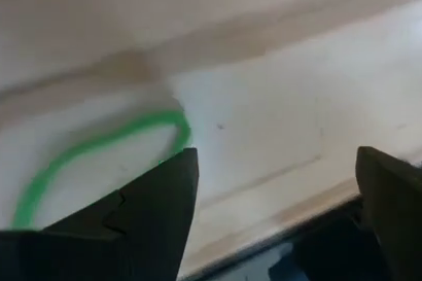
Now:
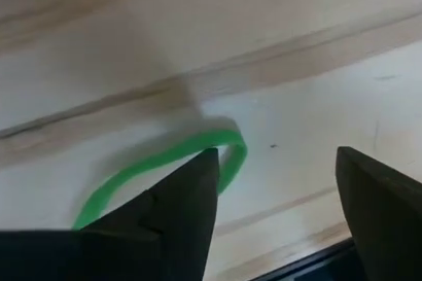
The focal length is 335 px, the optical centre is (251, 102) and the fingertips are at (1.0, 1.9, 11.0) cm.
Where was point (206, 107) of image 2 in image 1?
[151, 87]
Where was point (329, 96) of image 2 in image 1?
[275, 77]
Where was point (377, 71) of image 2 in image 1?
[321, 52]
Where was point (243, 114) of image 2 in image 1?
[188, 94]
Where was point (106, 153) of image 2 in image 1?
[50, 135]
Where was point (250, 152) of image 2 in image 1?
[196, 133]
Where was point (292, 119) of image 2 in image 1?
[239, 100]
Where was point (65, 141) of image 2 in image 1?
[3, 122]
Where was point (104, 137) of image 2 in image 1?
[47, 117]
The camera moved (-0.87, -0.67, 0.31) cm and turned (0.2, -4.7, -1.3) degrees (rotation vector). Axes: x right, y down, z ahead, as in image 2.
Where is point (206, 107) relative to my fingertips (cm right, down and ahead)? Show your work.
Same point in image 1: (151, 87)
Lens distortion: small
Without the rotation = (151, 87) rotated by (-0.2, 4.7, 1.3) degrees = (181, 87)
Parallax in x = 181 − 206 = -25 px
Pixels from centre = 181 − 251 = -70 px
Depth = (focal length × move right − pixels from centre × move ahead) ÷ parallax = (335 × (-0.87) − (-70) × 0.31) ÷ (-25) = (-291.45 − (-21.7)) ÷ (-25) = -269.75 ÷ (-25) = 10.8 cm
Right of the camera = (x − centre x) × depth ÷ focal length = (206 − 251) × 10.8 ÷ 335 = -1.5 cm
Down from the camera = (y − centre y) × depth ÷ focal length = (107 − 102) × 10.8 ÷ 335 = 0.2 cm
Offset = (right, down, depth) − fingertips = (-1.5, 0.2, 10.8) − (1.0, 1.9, 11.0) = (-2.5, -1.7, -0.2) cm
Between the fingers? maybe
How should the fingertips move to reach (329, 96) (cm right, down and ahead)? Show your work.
Same point in image 1: (275, 77)
Lens distortion: small
Without the rotation = (275, 77) rotated by (-0.2, 4.7, 1.3) degrees = (303, 79)
Parallax in x = 303 − 329 = -26 px
Pixels from centre = 303 − 251 = 52 px
Depth = (focal length × move right − pixels from centre × move ahead) ÷ parallax = (335 × (-0.87) − 52 × 0.31) ÷ (-26) = (-291.45 − 16.12) ÷ (-26) = -307.57 ÷ (-26) = 11.8 cm
Right of the camera = (x − centre x) × depth ÷ focal length = (329 − 251) × 11.8 ÷ 335 = 2.7 cm
Down from the camera = (y − centre y) × depth ÷ focal length = (96 − 102) × 11.8 ÷ 335 = -0.2 cm
Offset = (right, down, depth) − fingertips = (2.7, -0.2, 11.8) − (1.0, 1.9, 11.0) = (1.7, -2.1, 0.8) cm
Between the fingers? no
